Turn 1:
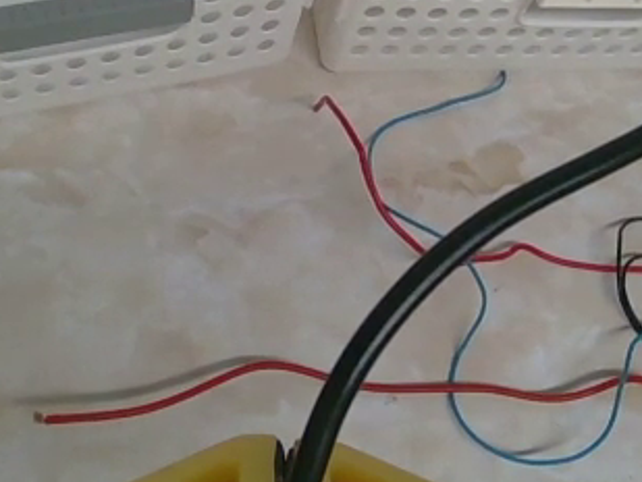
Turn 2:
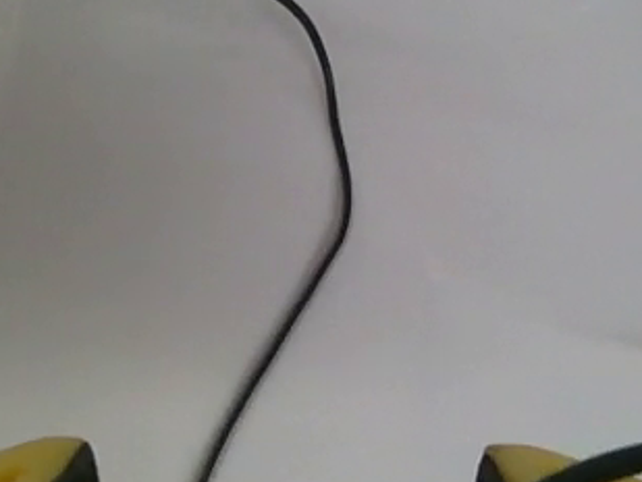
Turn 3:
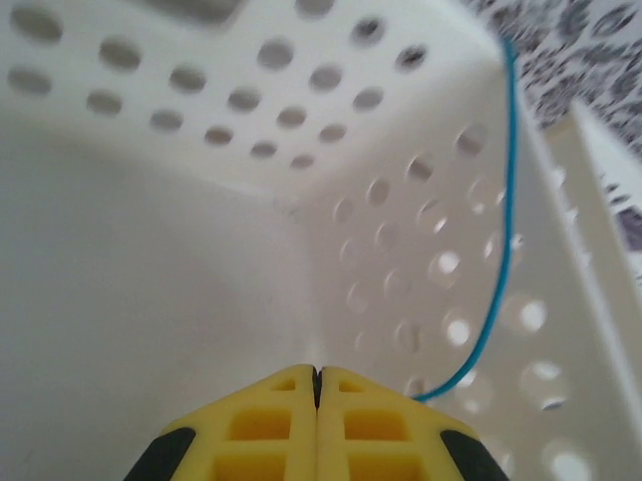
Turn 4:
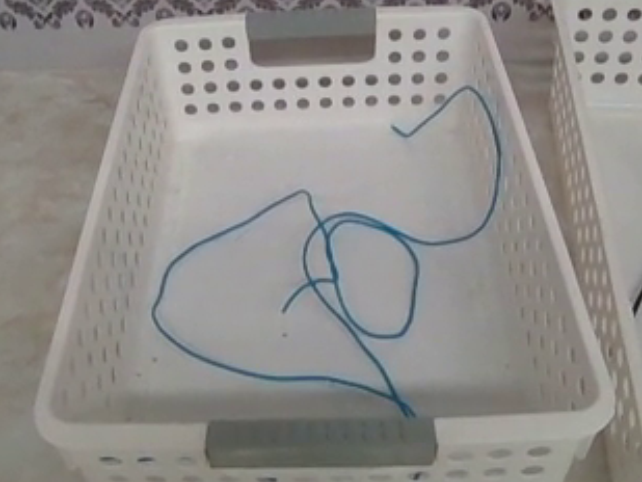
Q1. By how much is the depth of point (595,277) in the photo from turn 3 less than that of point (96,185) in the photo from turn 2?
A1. 7.7 cm

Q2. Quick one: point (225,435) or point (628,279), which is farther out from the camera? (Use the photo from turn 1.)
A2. Point (628,279)

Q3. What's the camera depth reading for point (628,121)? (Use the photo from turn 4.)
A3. Around 53.3 cm

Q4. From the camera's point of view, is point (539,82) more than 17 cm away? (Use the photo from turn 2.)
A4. Yep

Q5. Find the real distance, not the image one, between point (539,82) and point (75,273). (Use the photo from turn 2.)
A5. Around 15.4 cm

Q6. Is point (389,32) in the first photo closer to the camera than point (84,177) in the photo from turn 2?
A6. Nope

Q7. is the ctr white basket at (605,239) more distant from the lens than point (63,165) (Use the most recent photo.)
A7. Nope

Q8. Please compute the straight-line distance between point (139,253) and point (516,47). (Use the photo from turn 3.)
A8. Around 17.2 cm

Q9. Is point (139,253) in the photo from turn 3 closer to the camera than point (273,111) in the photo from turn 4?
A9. Yep

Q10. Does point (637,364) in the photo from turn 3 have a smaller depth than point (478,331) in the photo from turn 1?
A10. Yep

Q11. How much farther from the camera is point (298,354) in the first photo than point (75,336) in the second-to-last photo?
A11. 26.0 cm

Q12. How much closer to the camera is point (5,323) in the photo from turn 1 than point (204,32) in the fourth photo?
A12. 16.4 cm

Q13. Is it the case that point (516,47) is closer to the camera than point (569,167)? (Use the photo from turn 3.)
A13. Nope

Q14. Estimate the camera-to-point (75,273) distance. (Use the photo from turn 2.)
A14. Around 18.1 cm

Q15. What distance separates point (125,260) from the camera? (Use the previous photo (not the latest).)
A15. Around 9.8 cm

